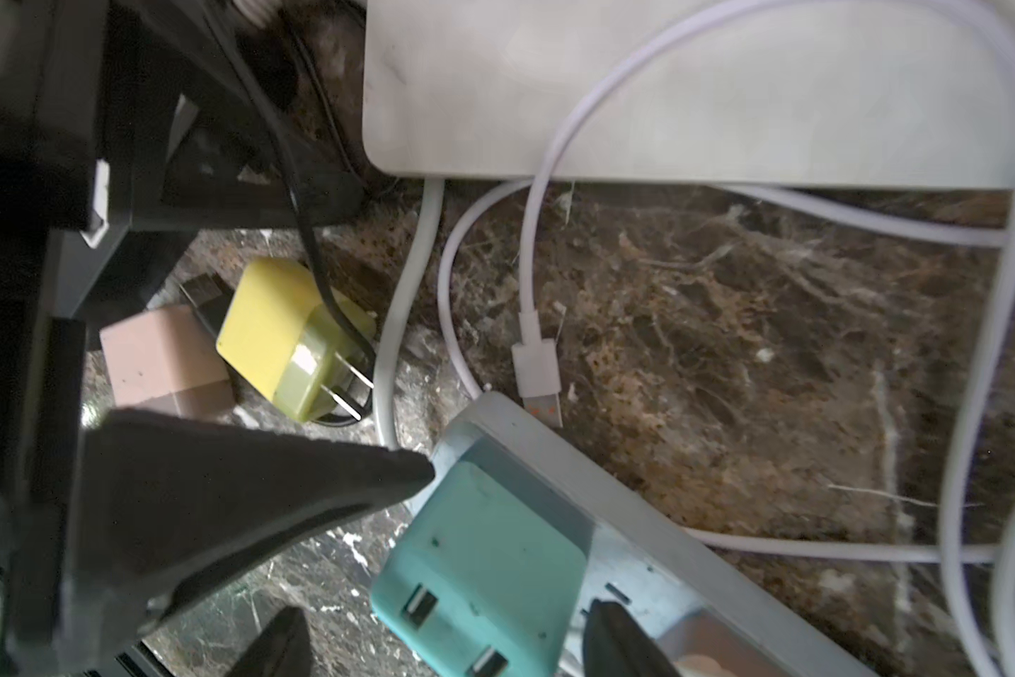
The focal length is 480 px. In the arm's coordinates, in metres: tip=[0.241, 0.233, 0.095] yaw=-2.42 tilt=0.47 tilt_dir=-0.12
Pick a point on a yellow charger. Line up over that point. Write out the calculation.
Yellow charger: at (293, 353)
Where the gripper would land: (463, 605)
Offset right in the picture ≈ -0.076 m
Offset up in the picture ≈ 0.044 m
Picture right, in the arm's axes = (cos(yaw), sin(yaw)) = (cos(-2.42), sin(-2.42)) = (-0.751, -0.661)
Picture up, in the arm's axes = (-sin(yaw), cos(yaw)) = (0.661, -0.751)
Move = offset right × picture right + offset up × picture up = -0.076 × (-0.751, -0.661) + 0.044 × (0.661, -0.751) = (0.086, 0.017) m
New position = tip + move = (0.241, 0.233) + (0.086, 0.017) = (0.327, 0.250) m
Distance to move = √(0.086² + 0.017²) = 0.088 m
Lined up before moving (within 0.02 m)? 0.088 ≥ 0.02, so no
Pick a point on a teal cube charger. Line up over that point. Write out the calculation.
Teal cube charger: at (482, 575)
Where the gripper would land: (463, 605)
Offset right in the picture ≈ 0.003 m
Offset up in the picture ≈ 0.004 m
Picture right, in the arm's axes = (cos(yaw), sin(yaw)) = (cos(-2.42), sin(-2.42)) = (-0.751, -0.661)
Picture up, in the arm's axes = (-sin(yaw), cos(yaw)) = (0.661, -0.751)
Move = offset right × picture right + offset up × picture up = 0.003 × (-0.751, -0.661) + 0.004 × (0.661, -0.751) = (0.000, -0.005) m
New position = tip + move = (0.241, 0.233) + (0.000, -0.005) = (0.241, 0.228) m
Distance to move = √(0.000² + (-0.005)²) = 0.005 m
Lined up before moving (within 0.02 m)? 0.005 < 0.02, so yes
